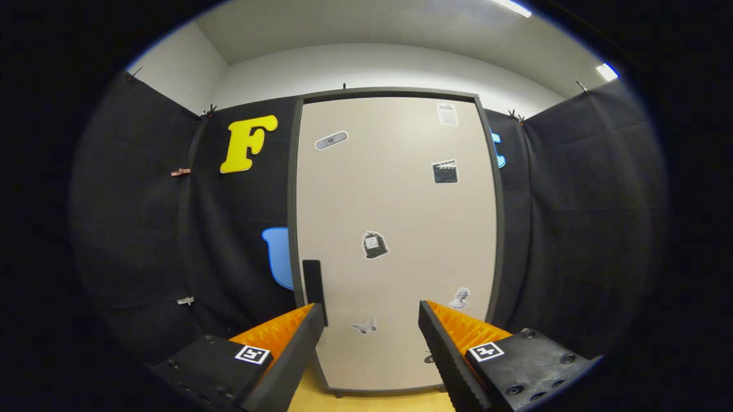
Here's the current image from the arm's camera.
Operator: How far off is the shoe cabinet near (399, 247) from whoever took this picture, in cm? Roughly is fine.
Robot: 31cm
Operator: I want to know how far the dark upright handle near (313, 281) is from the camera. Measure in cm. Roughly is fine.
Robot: 31cm
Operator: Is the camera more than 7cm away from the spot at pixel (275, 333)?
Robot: yep
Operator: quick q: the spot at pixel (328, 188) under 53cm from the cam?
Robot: yep
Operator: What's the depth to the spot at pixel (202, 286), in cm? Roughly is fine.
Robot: 64cm
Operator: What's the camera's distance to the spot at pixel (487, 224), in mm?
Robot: 301mm
